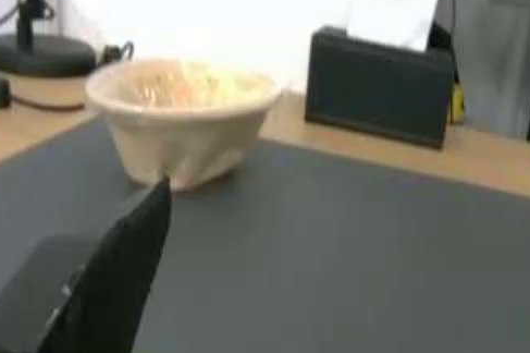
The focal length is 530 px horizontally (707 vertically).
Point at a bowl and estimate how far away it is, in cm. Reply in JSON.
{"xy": [182, 114], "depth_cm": 42.1}
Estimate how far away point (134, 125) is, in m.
0.428
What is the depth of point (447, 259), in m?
0.458
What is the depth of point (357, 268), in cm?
42.5
